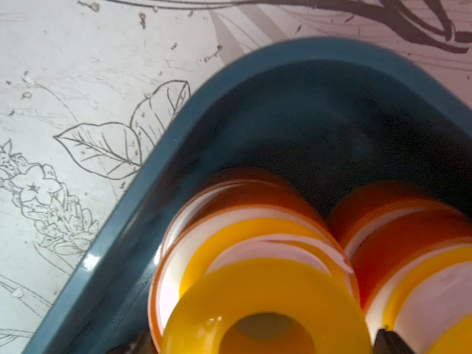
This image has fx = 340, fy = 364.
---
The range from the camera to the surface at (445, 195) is 15.3 centimetres.
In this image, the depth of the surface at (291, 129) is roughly 15.4 centimetres.
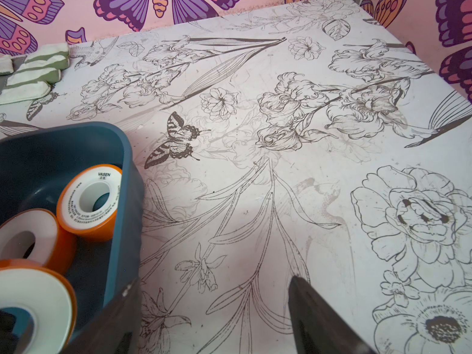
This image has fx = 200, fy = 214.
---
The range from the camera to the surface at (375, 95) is 28.6 centimetres.
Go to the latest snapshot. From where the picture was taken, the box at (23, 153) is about 18.6 centimetres away.
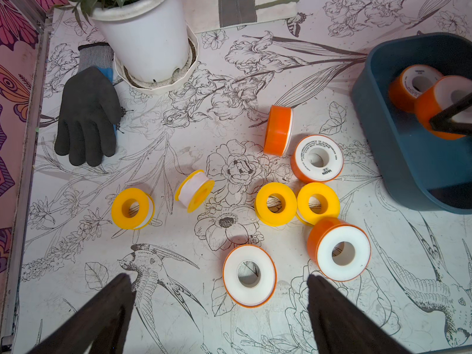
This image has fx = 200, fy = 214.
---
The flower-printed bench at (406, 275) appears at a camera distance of 29.2 centimetres.
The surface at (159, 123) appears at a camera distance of 35.2 centimetres.
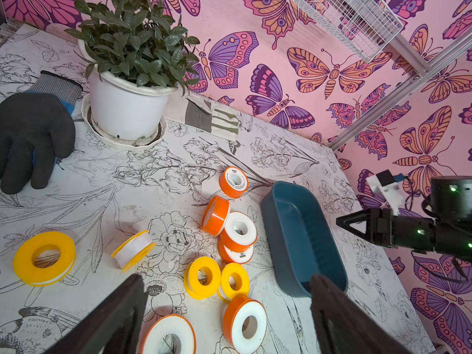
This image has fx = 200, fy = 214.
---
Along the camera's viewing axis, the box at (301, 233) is 52.9 centimetres out.
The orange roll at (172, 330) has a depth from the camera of 27.2 centimetres.
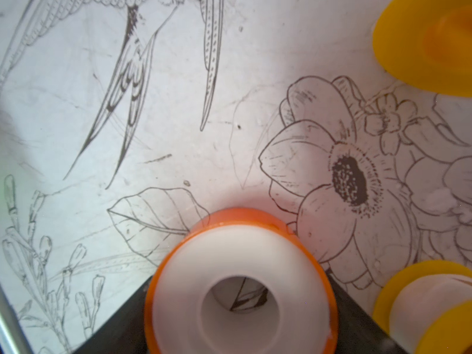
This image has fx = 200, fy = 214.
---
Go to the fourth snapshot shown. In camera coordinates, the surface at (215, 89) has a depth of 64.7 centimetres.
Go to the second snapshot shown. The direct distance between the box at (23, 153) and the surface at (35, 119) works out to 14.9 centimetres.
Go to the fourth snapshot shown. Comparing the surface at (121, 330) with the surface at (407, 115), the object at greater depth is the surface at (407, 115).
